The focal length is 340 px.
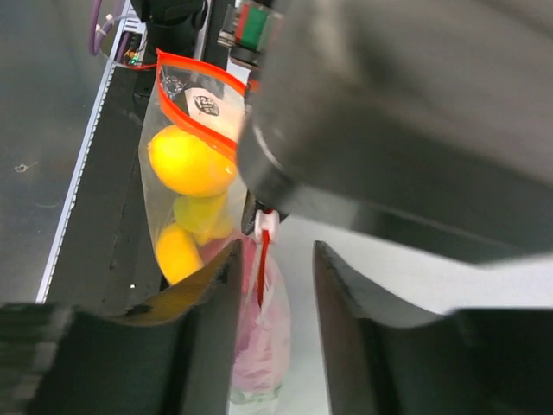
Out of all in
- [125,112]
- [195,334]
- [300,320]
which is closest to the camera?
[195,334]

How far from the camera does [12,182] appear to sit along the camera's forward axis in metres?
0.407

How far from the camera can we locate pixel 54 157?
427 millimetres

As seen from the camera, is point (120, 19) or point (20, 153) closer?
point (20, 153)

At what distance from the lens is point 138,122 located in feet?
1.522

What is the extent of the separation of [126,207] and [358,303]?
1.315ft

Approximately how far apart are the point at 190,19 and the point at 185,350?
1.669 ft

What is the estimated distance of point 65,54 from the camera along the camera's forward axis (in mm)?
484

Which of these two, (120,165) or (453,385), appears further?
(120,165)

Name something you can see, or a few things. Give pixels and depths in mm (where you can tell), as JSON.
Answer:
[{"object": "zipper", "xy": [261, 269]}, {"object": "slider", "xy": [265, 225], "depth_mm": 159}, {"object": "strip", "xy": [200, 121]}]

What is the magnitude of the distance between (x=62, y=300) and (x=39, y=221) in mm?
100

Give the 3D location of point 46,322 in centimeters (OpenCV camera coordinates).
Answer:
(-2.3, 1.1, 3.3)

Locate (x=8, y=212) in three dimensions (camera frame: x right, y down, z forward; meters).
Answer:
(-0.321, 0.003, 0.394)

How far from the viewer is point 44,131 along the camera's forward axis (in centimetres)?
43.7

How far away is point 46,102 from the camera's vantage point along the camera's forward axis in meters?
0.452

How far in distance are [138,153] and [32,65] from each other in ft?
0.714

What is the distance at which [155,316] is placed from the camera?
0.230 ft

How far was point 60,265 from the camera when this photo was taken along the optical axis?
1.260ft
